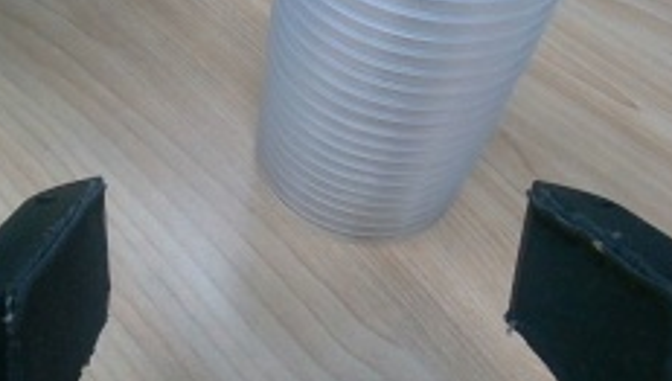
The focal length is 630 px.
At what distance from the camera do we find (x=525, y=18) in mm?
145

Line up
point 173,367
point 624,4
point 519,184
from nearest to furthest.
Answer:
point 173,367 < point 519,184 < point 624,4

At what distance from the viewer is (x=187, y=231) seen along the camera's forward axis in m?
0.193

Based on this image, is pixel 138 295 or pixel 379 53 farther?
pixel 138 295

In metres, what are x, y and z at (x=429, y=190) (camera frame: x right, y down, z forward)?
(0.026, 0.000, 0.188)

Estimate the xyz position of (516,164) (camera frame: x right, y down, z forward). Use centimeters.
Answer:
(6.3, -0.9, 23.8)

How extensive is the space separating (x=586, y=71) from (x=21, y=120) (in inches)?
8.86

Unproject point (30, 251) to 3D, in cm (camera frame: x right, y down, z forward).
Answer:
(-3.7, 0.8, 7.3)

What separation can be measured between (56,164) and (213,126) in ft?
0.182

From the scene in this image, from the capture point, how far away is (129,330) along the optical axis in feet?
0.555

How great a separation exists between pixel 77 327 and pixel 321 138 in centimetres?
9.9

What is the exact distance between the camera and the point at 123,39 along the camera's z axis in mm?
242

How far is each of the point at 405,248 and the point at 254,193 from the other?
52 mm

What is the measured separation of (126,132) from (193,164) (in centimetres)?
2.7

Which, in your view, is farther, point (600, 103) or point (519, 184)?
point (600, 103)

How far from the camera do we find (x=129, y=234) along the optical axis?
0.188m

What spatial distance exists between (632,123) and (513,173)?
0.207ft

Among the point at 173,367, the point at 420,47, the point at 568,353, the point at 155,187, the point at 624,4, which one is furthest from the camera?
the point at 624,4

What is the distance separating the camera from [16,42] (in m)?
0.230

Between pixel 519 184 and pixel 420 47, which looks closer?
pixel 420 47

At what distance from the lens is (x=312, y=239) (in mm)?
200

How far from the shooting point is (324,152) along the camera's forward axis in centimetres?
17.5

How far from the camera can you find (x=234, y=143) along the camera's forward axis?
0.718ft
